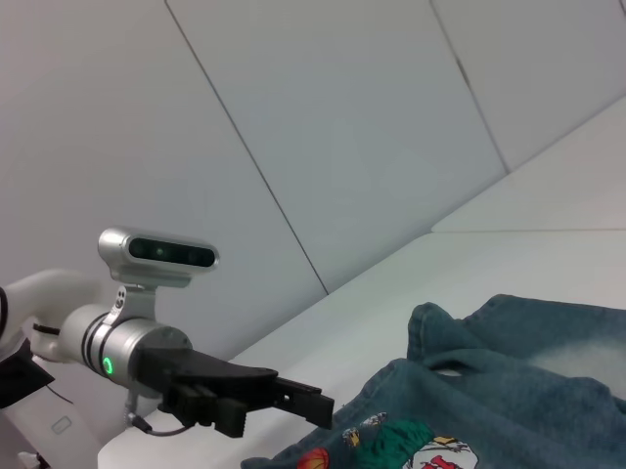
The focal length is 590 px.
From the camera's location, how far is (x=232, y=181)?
0.90 meters

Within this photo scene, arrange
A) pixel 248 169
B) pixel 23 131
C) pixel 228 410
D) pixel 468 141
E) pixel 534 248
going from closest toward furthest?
pixel 228 410 < pixel 534 248 < pixel 23 131 < pixel 248 169 < pixel 468 141

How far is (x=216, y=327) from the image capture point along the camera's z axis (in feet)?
2.98

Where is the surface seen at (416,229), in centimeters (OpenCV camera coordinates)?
(16.6, -1.3, 100.7)

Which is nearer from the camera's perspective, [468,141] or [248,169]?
[248,169]

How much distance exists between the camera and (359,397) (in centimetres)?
54.7

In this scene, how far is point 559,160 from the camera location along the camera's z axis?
0.97 m

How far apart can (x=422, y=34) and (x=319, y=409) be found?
73.9cm

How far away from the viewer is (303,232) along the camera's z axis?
3.089 feet

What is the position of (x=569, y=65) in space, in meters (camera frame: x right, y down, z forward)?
(0.455, -0.310, 1.085)

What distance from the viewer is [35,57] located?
31.32 inches

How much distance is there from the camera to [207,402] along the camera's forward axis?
39.6 cm

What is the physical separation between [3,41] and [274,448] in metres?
0.63

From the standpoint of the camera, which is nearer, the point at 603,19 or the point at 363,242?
the point at 363,242

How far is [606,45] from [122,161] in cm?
89.0

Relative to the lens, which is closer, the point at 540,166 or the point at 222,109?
the point at 222,109

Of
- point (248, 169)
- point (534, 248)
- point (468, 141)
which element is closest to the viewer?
point (534, 248)

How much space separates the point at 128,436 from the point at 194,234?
294 mm

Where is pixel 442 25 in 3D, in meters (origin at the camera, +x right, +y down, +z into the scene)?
(0.206, -0.351, 0.992)

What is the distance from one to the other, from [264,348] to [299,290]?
12.7cm

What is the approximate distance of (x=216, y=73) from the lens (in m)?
0.88

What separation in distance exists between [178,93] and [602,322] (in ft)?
2.10

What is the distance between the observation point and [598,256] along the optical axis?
1.970 ft
